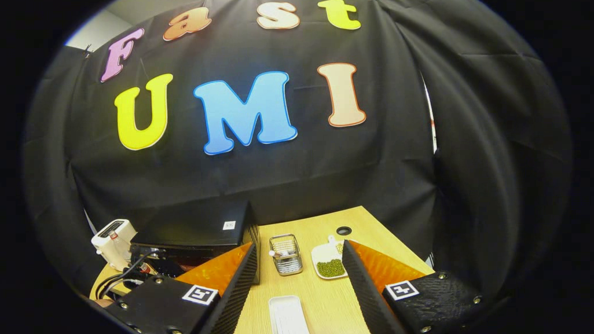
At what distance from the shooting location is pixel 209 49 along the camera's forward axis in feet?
1.668

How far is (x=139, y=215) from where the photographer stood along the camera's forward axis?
0.553m

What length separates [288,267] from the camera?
1.388 feet

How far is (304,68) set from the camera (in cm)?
59.8

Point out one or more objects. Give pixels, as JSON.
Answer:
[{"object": "white tray", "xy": [288, 318]}]

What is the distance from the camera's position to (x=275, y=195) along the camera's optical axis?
2.202 ft

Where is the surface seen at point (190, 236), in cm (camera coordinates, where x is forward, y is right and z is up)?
(34.9, -24.6, -18.2)

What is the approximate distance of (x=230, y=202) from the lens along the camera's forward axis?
527 millimetres

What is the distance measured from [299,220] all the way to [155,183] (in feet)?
1.948

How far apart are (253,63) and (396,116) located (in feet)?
1.961

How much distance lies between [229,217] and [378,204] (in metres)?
0.587

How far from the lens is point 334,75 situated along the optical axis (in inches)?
24.35

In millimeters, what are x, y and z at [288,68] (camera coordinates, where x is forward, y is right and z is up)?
(588, -31, 410)

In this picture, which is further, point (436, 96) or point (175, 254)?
point (436, 96)

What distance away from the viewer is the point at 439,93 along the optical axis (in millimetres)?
528

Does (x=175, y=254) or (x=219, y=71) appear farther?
(x=219, y=71)

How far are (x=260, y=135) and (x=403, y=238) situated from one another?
0.786 meters

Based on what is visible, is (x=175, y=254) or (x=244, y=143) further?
(x=244, y=143)
